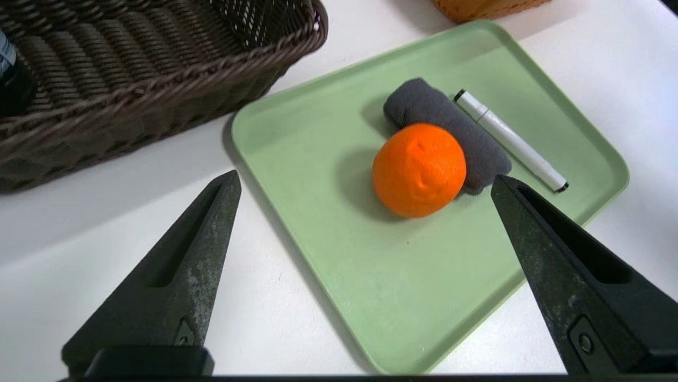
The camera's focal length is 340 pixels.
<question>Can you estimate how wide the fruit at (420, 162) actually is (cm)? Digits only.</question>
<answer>7.6</answer>
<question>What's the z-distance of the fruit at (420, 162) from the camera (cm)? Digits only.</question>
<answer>25.4</answer>
